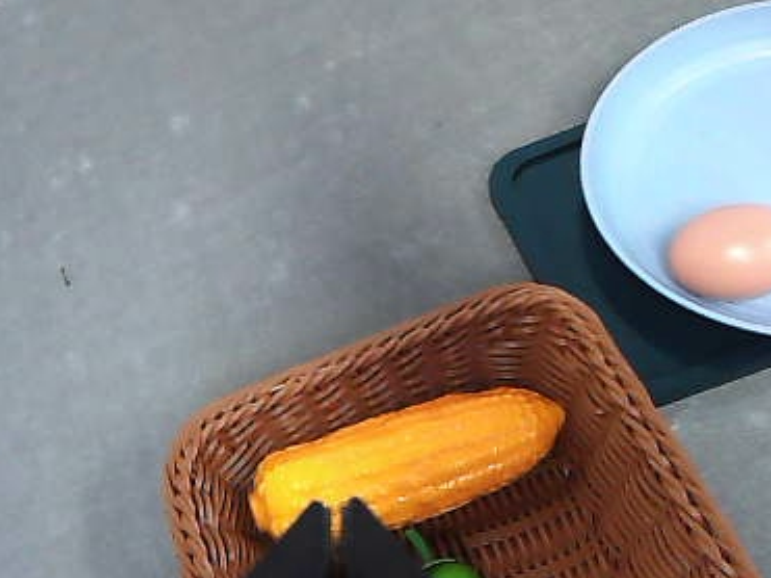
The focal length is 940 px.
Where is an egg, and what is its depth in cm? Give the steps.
Location: (740, 250)
Opposite edges: (738, 204), (738, 298)
Size in the image = 298 - 204 = 94 px
Real size ≈ 4.5 cm
Depth = focal length * real size / size in the image = 940 * 4.5 / 94 = 45.0 cm
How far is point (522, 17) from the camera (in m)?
0.59
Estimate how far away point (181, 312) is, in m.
0.53
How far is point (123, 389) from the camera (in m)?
0.51
